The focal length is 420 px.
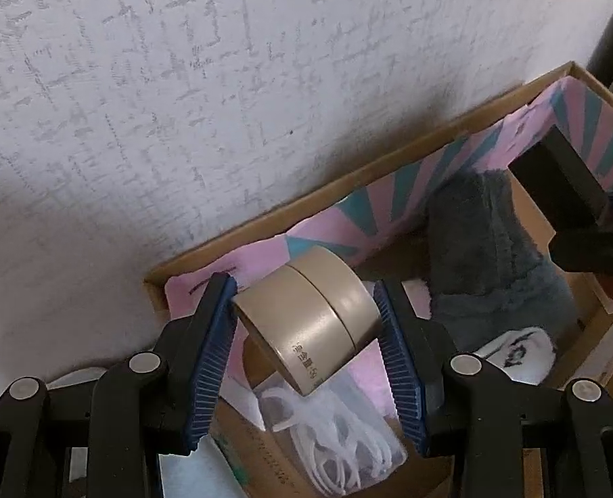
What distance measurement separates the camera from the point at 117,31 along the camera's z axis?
0.095 m

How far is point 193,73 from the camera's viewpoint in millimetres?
122

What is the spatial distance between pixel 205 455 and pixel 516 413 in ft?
0.717

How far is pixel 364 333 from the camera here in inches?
4.34

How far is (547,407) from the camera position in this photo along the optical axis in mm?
69

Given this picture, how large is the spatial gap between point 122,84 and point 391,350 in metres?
0.107

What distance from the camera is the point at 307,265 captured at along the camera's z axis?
115 millimetres

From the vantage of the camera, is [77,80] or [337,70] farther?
[337,70]

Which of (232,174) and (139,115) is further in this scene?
(232,174)

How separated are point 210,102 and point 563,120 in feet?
0.907

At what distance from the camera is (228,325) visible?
0.111 m

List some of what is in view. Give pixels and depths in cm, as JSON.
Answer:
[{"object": "round beige jar", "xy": [313, 312], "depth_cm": 10.6}]

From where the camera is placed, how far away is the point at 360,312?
0.109 meters

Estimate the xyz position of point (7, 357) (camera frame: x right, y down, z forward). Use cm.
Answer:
(-16.0, 6.3, 17.8)

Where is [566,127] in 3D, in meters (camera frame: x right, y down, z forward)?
(0.206, -0.090, 0.272)

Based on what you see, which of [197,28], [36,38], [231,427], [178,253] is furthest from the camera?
[178,253]

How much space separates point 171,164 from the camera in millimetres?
149

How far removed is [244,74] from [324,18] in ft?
0.115
